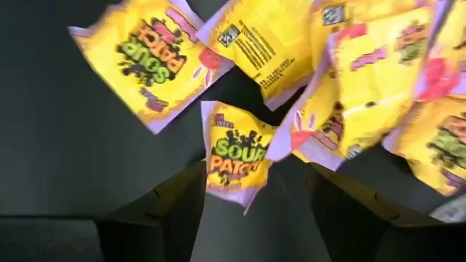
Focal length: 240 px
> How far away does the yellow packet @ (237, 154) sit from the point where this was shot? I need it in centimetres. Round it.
Roughly 15 centimetres.
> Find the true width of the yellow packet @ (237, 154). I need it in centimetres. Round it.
Close to 4 centimetres.
